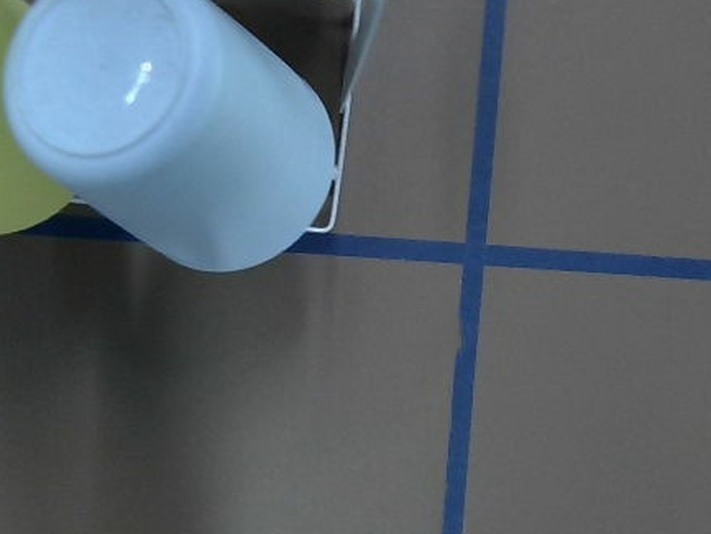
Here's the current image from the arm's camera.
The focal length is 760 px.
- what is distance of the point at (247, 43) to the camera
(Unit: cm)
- about 19.9 centimetres
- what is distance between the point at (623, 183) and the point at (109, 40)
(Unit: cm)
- about 25.4 centimetres
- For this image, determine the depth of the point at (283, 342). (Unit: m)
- about 0.341 metres
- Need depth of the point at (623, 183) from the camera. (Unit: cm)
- about 35.5 centimetres
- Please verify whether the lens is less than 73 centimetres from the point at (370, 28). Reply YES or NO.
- YES
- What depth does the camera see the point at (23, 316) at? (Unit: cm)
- about 33.0 centimetres
